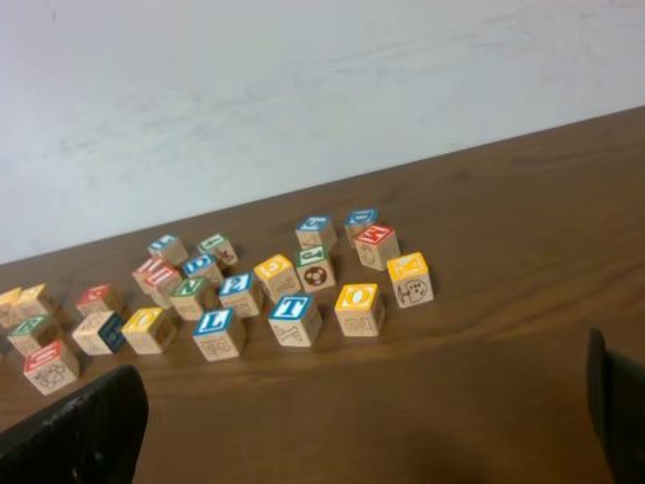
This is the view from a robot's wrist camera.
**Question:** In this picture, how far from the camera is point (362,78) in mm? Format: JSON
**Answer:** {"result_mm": 553}

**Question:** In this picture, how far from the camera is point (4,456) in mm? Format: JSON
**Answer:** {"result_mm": 66}

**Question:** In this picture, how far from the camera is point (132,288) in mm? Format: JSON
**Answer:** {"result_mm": 533}

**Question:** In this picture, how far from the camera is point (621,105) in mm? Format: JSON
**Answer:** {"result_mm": 546}

